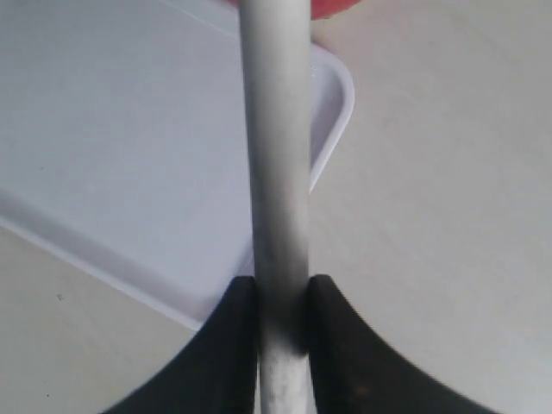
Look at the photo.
The distance between the camera and the tray at (122,146) comes out to 28.0 centimeters.
Of the two, the spot at (356,225) and the spot at (294,183), the farther is the spot at (356,225).
The spot at (109,153) lies at roughly 28.1 centimeters from the camera.
